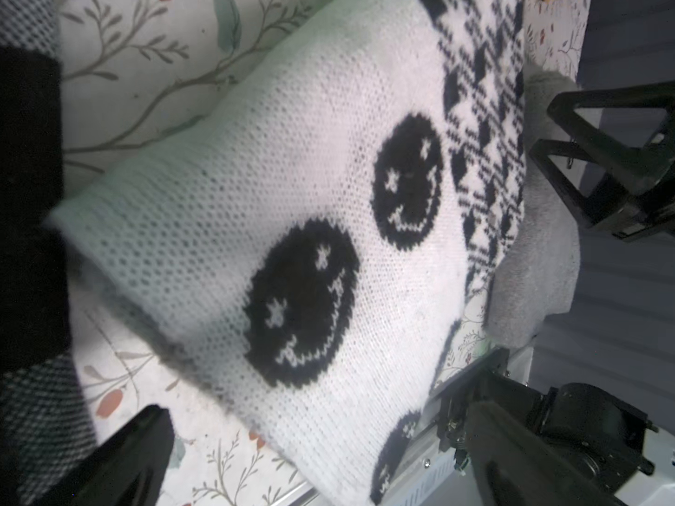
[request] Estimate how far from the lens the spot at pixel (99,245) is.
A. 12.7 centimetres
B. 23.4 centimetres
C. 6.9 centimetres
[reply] C. 6.9 centimetres
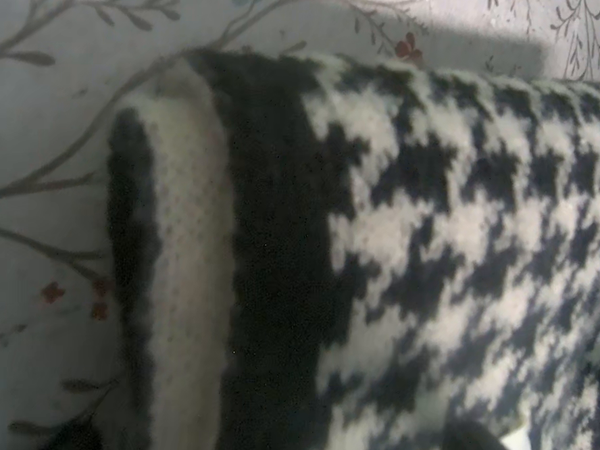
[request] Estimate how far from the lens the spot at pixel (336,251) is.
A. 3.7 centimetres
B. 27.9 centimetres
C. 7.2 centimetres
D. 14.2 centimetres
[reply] C. 7.2 centimetres
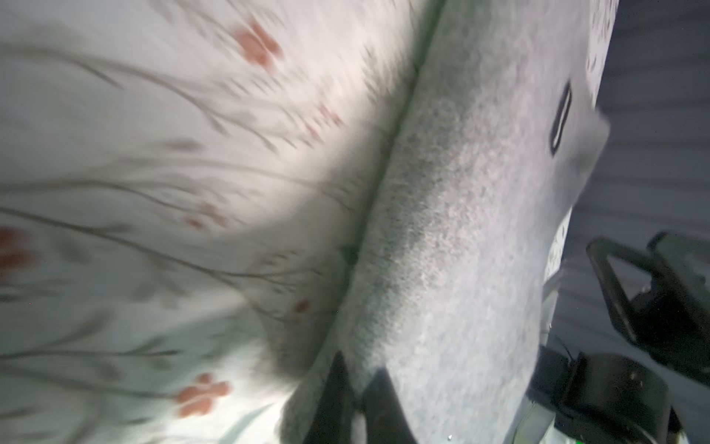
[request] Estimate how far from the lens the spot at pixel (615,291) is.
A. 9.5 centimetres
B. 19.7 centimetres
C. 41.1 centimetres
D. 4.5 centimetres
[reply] B. 19.7 centimetres
